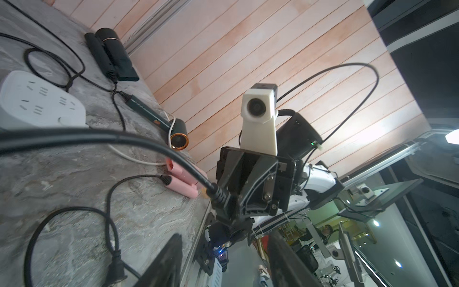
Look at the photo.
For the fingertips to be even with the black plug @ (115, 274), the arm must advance 59 millimetres.
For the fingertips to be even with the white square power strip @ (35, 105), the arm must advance 168 millimetres.
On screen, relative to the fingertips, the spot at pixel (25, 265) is lower.
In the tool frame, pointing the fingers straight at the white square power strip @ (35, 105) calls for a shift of 271 millimetres left and 35 millimetres up.
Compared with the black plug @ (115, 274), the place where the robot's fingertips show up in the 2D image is higher.
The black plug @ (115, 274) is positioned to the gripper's left.
